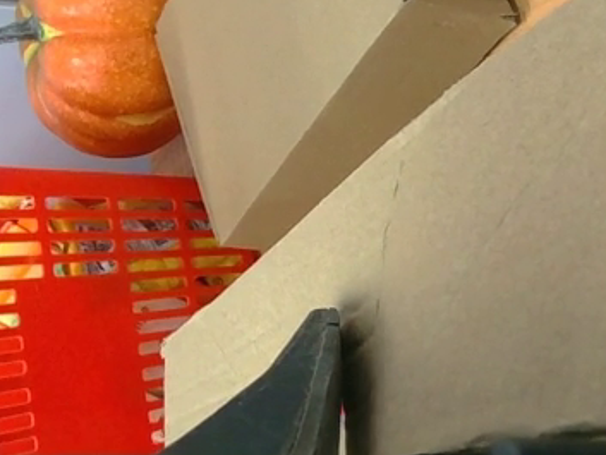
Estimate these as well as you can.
Question: Need the farther of the spot at (112, 150) and the spot at (42, 436) from the camera.
Answer: the spot at (112, 150)

Question: Which is further off, the spot at (98, 139) or the spot at (599, 363)?
Answer: the spot at (98, 139)

Question: How far is the spot at (460, 418) from where the picture was taken? Roughly is fine.
Answer: 9 cm

Question: Distance of the spot at (251, 392) from the lens? Roughly is fine.
Answer: 10 cm

Question: Distance of the spot at (521, 351) from the lens? Roughly is fine.
Answer: 10 cm

